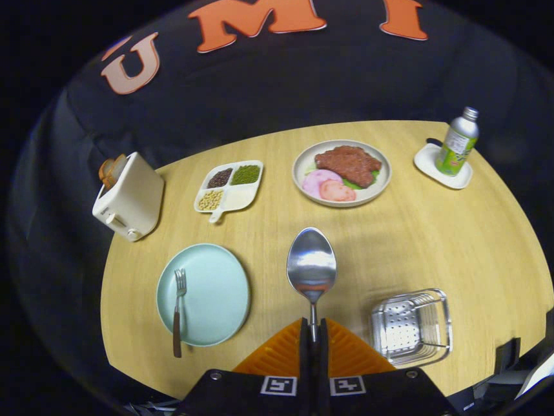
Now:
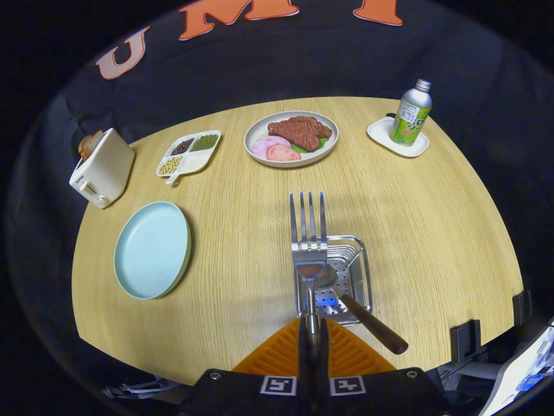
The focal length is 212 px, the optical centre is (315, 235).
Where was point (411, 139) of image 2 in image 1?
[457, 169]
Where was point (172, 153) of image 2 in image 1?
[209, 185]
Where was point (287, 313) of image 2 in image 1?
hidden
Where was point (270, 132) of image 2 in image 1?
[319, 165]
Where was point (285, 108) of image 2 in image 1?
[325, 135]
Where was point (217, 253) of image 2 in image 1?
[281, 299]
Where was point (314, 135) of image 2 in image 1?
[367, 170]
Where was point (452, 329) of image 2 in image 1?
[498, 348]
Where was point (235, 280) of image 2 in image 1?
hidden
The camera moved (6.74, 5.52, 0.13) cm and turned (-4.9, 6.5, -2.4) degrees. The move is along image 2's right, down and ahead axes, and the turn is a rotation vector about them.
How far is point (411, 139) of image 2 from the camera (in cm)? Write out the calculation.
Same point in image 1: (457, 169)
Lens distortion: too large to triangulate
Depth by eye: about 39.2 cm
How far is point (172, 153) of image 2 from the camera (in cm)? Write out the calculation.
Same point in image 1: (209, 185)
Lens distortion: too large to triangulate
Depth by eye: about 43.7 cm
